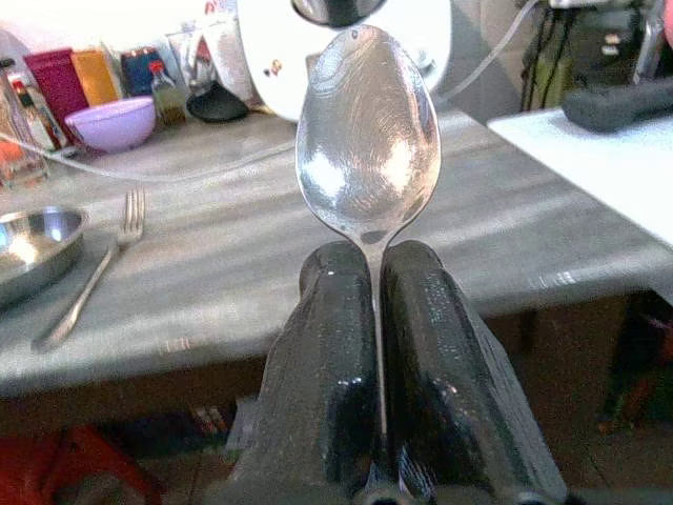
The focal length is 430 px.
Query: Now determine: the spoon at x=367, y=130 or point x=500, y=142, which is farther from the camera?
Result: It's point x=500, y=142.
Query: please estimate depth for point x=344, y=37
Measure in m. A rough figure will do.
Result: Close to 0.12 meters.
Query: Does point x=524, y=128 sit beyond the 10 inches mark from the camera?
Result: Yes
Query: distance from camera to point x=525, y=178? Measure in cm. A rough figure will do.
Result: About 35 centimeters from the camera.
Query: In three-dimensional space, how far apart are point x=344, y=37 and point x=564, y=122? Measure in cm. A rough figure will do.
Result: I'd say 44 centimeters.
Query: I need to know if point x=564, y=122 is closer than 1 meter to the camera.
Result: Yes
